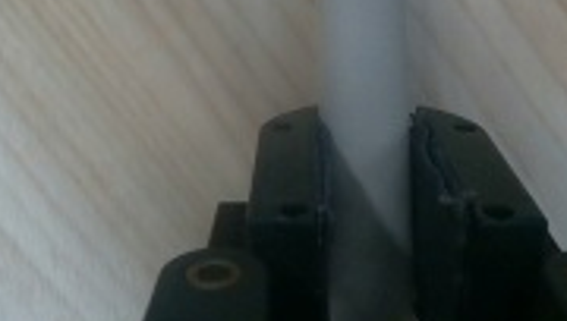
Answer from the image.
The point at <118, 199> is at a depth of 0.113m.
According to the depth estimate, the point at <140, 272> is 0.112m from the camera.
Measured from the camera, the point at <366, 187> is 0.092m away.
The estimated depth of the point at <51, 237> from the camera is 0.111m.
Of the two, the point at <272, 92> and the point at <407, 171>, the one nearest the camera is the point at <407, 171>.
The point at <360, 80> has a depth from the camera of 0.092m.
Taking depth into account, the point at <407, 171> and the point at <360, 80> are 0.014m apart.
